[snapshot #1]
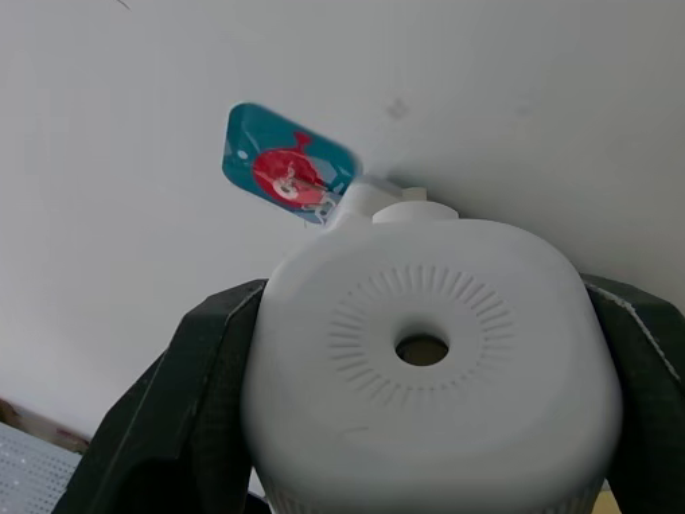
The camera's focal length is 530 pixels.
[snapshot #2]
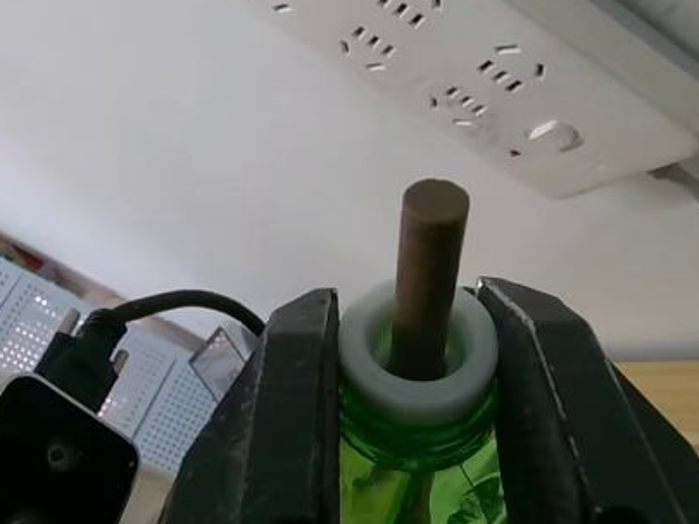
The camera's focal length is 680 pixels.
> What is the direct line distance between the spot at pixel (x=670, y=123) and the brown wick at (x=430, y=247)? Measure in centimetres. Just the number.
17.6
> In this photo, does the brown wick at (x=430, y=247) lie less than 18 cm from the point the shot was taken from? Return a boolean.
True
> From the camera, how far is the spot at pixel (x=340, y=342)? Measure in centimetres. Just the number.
8.7
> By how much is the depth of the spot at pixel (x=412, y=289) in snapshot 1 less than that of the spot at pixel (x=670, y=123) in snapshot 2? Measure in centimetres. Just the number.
12.9
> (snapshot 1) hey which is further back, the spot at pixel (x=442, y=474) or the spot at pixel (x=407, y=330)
spot at pixel (x=407, y=330)
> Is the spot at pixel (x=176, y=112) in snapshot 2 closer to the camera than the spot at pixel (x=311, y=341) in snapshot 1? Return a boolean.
False
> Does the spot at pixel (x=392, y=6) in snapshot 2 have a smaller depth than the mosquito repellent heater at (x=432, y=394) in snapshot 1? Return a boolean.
False
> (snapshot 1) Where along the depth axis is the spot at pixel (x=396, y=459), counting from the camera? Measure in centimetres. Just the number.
6.7
